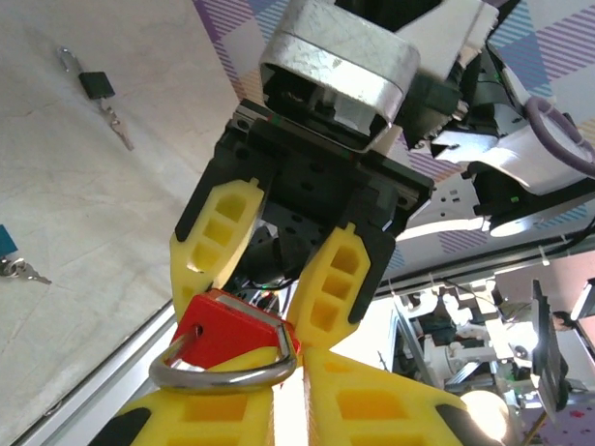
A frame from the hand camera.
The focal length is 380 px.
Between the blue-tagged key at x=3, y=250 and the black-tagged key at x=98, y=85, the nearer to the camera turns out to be the blue-tagged key.
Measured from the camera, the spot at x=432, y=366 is 135.1 cm away.
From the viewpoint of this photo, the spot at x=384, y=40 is 10.3 cm away.
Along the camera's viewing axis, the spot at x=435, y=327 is 141.3 cm out.
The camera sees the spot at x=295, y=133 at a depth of 16.5 cm.
